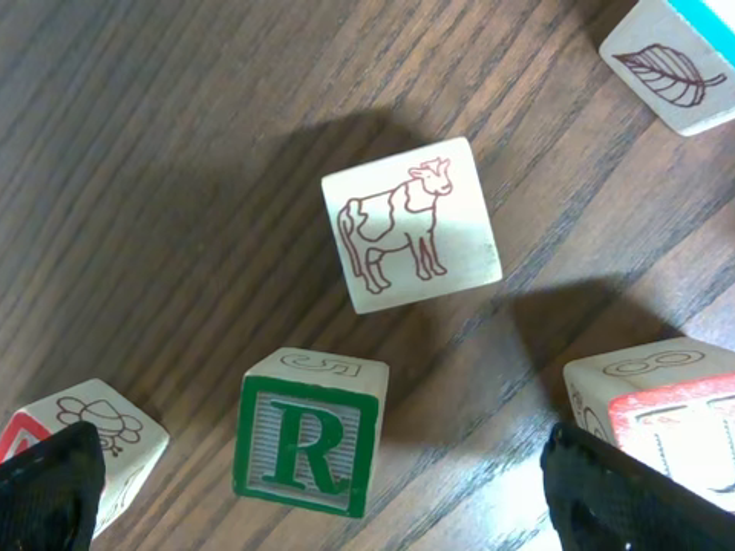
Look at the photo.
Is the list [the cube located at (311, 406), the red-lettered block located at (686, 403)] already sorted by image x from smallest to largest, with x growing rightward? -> Yes
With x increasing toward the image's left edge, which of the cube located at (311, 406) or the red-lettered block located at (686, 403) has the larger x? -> The cube
